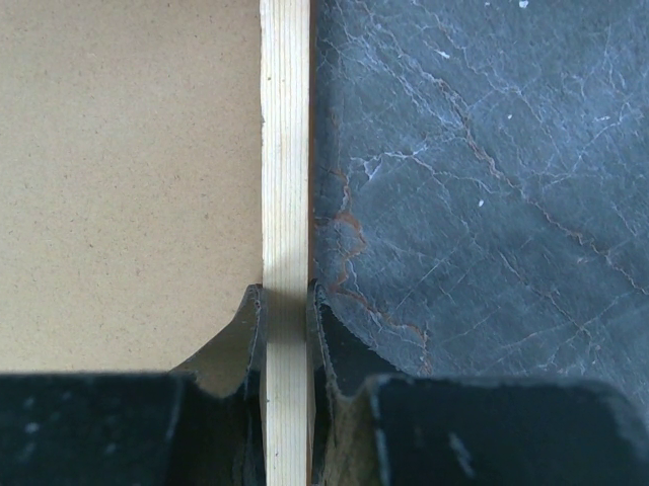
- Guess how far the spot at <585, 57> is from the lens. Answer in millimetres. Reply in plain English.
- Measured from the camera, the spot at <585, 57> is 142 mm away.
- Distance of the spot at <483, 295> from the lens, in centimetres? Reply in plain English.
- The camera is separated from the spot at <483, 295> by 15.9 cm.
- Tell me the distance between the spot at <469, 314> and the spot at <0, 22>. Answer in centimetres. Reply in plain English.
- Measured point to point, the spot at <469, 314> and the spot at <0, 22> are 18.9 cm apart.
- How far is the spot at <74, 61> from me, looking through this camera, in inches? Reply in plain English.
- From the lens, the spot at <74, 61> is about 5.5 in away.
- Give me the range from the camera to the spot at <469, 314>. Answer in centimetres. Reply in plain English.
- The camera sees the spot at <469, 314> at a depth of 16.0 cm.
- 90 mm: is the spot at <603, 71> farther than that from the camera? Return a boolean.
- True
